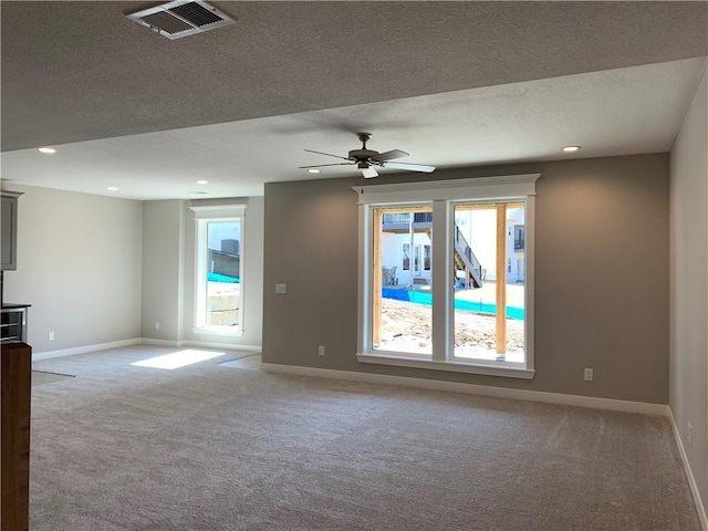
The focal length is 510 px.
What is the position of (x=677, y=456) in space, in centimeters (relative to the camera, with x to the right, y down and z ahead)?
(236, 139, 370)

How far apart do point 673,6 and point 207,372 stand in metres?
6.03

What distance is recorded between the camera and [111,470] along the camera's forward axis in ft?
11.1

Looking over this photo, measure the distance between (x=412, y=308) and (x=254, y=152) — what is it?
2.60 meters

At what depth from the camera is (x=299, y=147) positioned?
468 cm

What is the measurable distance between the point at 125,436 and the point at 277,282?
118 inches

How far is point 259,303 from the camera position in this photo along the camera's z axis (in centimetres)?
801

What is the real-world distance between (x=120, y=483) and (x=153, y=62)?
2516 mm

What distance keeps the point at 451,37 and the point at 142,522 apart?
2.81 m

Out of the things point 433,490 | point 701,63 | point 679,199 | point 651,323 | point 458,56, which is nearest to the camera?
point 458,56

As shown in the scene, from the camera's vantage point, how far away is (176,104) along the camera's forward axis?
2.86 metres

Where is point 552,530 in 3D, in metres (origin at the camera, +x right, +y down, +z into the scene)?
(1.05, 1.40, 2.67)

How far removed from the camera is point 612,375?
16.2 feet

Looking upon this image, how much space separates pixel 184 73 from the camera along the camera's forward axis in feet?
7.83

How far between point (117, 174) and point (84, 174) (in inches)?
16.7

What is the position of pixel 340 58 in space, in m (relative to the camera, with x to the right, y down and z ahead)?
(-0.06, -0.89, 2.16)

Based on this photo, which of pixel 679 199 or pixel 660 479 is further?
pixel 679 199

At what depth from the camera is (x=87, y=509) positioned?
9.32 ft

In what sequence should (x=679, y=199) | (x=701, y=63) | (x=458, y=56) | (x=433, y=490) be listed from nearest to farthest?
1. (x=458, y=56)
2. (x=701, y=63)
3. (x=433, y=490)
4. (x=679, y=199)

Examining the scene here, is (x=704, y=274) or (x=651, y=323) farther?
(x=651, y=323)

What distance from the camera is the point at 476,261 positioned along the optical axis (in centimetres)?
576

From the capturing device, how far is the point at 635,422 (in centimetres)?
453

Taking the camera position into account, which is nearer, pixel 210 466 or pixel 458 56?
pixel 458 56
